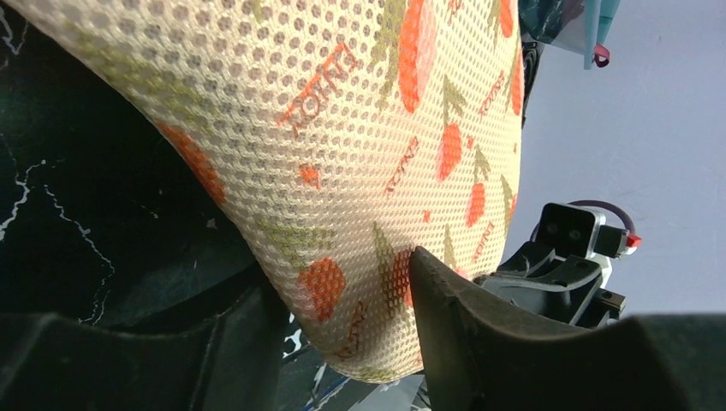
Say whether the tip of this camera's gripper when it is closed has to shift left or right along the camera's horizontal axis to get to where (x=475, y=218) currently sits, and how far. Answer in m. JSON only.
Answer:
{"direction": "right", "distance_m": 0.059}

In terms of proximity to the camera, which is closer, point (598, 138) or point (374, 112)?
point (374, 112)

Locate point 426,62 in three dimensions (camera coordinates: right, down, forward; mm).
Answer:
(23, -47, 119)

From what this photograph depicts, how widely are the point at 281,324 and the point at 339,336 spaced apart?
0.024m

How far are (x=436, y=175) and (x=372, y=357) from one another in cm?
7.0

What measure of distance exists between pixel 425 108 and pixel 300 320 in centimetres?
8.0

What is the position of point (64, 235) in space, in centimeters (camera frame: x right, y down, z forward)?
(-8.4, 0.8, 10.6)

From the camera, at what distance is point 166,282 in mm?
142

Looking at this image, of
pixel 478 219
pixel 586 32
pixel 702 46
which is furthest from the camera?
pixel 702 46

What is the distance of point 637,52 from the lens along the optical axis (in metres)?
0.591

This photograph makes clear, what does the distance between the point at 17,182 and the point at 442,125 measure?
127 mm

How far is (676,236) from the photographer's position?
0.573 meters

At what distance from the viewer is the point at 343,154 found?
0.098m

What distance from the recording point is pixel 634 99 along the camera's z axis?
59.4cm

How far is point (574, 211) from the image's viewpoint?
0.976 feet

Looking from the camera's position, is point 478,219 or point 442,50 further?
point 478,219

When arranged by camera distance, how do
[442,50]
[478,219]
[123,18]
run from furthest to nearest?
[478,219] → [442,50] → [123,18]

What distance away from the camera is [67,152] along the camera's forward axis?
0.326 ft

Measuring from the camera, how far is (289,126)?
3.31 inches

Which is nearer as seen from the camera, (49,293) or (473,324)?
(473,324)

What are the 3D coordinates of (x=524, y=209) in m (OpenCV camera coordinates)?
(0.310, 0.000, 0.679)

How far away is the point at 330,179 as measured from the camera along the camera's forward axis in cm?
9.7

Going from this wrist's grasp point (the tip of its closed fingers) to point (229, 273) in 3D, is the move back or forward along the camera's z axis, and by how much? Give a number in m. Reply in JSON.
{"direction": "forward", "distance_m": 0.020}

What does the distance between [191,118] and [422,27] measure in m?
0.077

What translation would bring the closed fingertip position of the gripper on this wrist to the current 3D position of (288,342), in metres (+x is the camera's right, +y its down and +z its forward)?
(-0.041, 0.068, 0.088)

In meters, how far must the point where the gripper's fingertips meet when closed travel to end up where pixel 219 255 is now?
0.058

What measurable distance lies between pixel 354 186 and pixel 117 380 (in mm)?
70
